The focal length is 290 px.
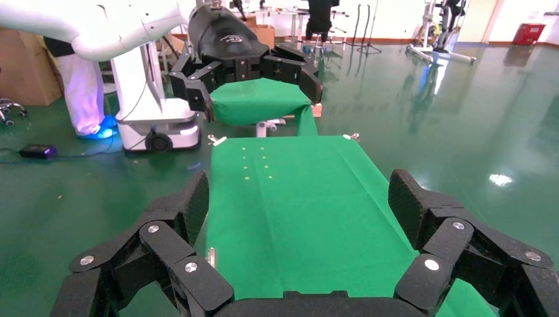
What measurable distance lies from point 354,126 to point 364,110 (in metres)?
0.35

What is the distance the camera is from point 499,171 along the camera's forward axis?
1.84m

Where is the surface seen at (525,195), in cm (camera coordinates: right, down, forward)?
(141.6, 19.4, 165.0)

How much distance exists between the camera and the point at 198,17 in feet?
1.17

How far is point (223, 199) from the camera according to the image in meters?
0.81

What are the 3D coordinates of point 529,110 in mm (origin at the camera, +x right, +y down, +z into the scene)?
(2300, -473, 2637)

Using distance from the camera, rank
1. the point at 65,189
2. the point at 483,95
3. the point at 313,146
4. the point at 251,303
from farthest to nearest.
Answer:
the point at 483,95 > the point at 65,189 > the point at 313,146 > the point at 251,303

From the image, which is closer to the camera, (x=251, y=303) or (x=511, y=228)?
(x=251, y=303)

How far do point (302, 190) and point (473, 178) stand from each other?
4.829 ft

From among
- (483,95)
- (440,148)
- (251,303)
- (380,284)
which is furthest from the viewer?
(483,95)

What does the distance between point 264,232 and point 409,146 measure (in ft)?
5.59

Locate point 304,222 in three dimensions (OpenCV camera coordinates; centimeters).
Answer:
(5.8, 15.4, 73.6)

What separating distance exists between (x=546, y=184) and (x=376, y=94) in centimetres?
157.2

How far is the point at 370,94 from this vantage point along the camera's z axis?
2.91m

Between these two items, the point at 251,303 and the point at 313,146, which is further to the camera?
the point at 313,146

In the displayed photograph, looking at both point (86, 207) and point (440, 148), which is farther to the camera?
point (440, 148)

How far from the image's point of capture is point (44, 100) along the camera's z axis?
7.724 feet

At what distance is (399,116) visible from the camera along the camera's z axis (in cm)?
249.1

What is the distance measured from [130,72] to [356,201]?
1469 millimetres

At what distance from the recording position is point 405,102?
2749mm

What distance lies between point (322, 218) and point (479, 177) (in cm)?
153.0

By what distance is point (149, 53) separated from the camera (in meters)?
1.71

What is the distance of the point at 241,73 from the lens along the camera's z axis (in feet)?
1.01
